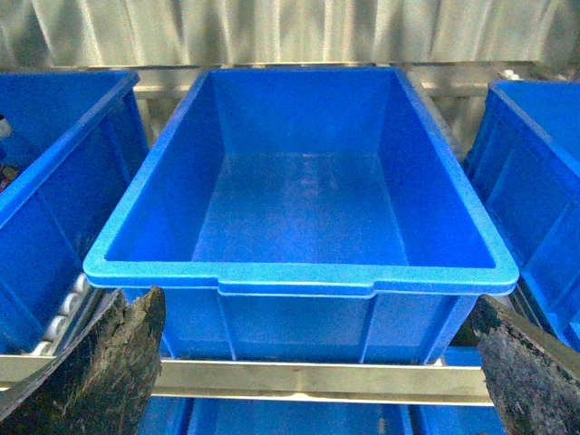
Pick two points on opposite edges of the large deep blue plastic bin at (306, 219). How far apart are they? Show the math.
Physical size ≈ 34.7 cm
Opposite edges: (112, 215), (487, 215)
Size in pixels = 487 - 112 = 375 px
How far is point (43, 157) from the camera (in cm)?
42.8
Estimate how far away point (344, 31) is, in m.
1.193
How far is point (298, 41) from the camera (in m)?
1.219
